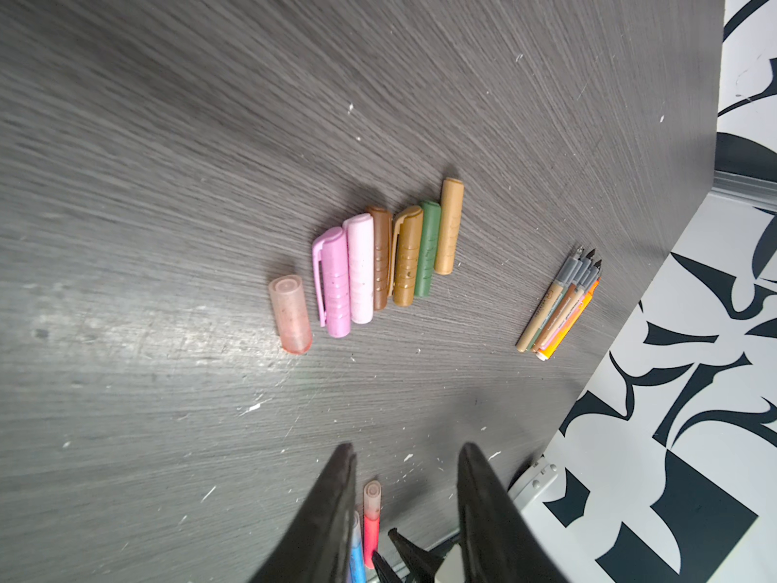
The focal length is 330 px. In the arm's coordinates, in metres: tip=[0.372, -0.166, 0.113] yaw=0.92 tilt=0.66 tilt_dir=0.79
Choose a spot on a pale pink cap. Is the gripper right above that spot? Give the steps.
Pale pink cap: at (287, 296)
Going straight down, the gripper lands at: (288, 313)
Error right in the picture: about 0.001 m
Error up in the picture: about 0.008 m
Picture right, in the arm's axes = (cos(yaw), sin(yaw)) = (cos(0.92), sin(0.92)) = (0.606, 0.796)
Picture up, in the arm's axes = (-sin(yaw), cos(yaw)) = (-0.796, 0.606)
Move = error right * picture right + error up * picture up = 0.001 * (0.606, 0.796) + 0.008 * (-0.796, 0.606) = (-0.006, 0.006) m
Target = tip + move = (0.372, -0.166) + (-0.006, 0.006) = (0.366, -0.160) m
Length of the move = sqrt((-0.006)^2 + 0.006^2) = 0.008 m
Lined up (within 0.02 m)? 0.008 < 0.02, so yes
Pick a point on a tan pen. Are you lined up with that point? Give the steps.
Tan pen: at (407, 225)
Going straight down, the gripper lands at: (288, 313)
Error right in the picture: about 0.073 m
Error up in the picture: about 0.023 m
Picture right, in the arm's axes = (cos(yaw), sin(yaw)) = (cos(0.92), sin(0.92)) = (0.606, 0.796)
Picture up, in the arm's axes = (-sin(yaw), cos(yaw)) = (-0.796, 0.606)
Move = error right * picture right + error up * picture up = 0.073 * (0.606, 0.796) + 0.023 * (-0.796, 0.606) = (0.026, 0.072) m
Target = tip + move = (0.372, -0.166) + (0.026, 0.072) = (0.398, -0.094) m
Length of the move = sqrt(0.026^2 + 0.072^2) = 0.077 m
Lined up (within 0.02 m)? 0.077 >= 0.02, so no
